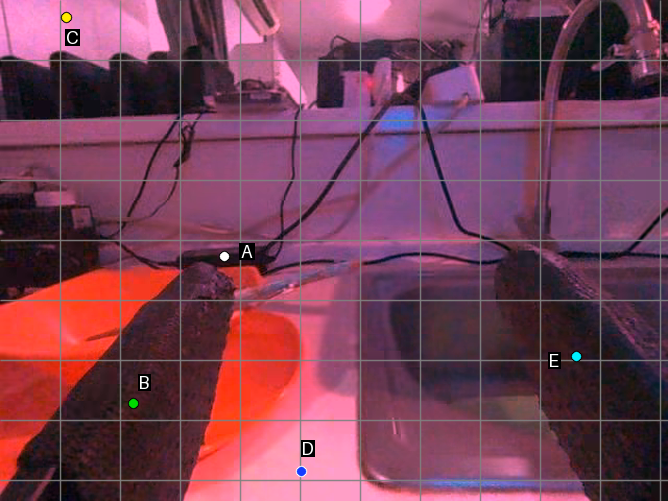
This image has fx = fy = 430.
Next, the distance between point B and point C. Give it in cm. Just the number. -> 112.3
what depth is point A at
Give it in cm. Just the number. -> 61.4
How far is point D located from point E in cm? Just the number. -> 18.1
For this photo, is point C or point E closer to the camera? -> point E
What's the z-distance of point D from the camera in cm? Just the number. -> 21.4
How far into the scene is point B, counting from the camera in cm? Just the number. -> 6.0
